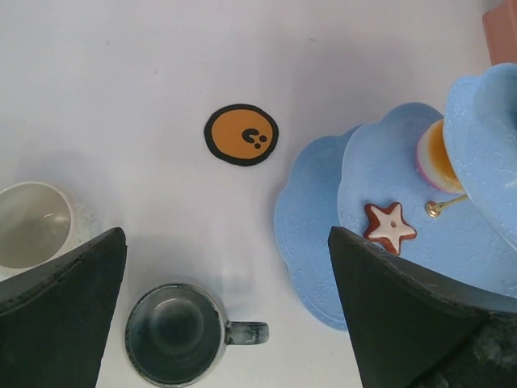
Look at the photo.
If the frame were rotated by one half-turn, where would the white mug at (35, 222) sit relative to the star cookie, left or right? right
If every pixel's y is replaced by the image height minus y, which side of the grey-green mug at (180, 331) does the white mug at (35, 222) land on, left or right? left
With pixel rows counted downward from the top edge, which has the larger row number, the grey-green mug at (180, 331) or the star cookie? the grey-green mug
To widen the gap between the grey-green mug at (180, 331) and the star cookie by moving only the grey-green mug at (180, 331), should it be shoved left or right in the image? left
